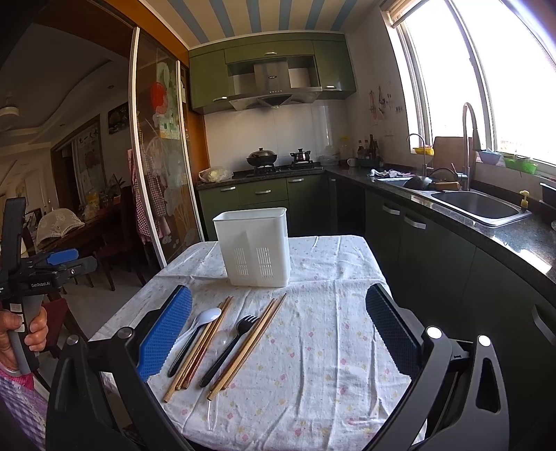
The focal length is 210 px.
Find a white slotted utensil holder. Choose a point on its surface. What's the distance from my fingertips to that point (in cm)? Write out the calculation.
Where the fingertips would meet: at (277, 288), depth ~ 12.9 cm
White slotted utensil holder: at (255, 248), depth ~ 41.5 cm
Forward = object depth - fingertip depth = 41.5 - 12.9 = 28.6 cm
Right of the fingertips ~ -4.1 cm
Down from the fingertips ~ 0.1 cm
Straight-line distance = sqrt(forward**2 + right**2 + down**2) = sqrt(28.6**2 + (-4.1)**2 + 0.1**2) = 28.9 cm
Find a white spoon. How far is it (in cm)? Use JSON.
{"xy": [203, 321], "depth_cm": 34.1}
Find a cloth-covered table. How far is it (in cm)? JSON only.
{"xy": [330, 364], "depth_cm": 24.3}
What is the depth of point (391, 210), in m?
0.808
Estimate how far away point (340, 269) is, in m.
0.474
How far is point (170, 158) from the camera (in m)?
1.514
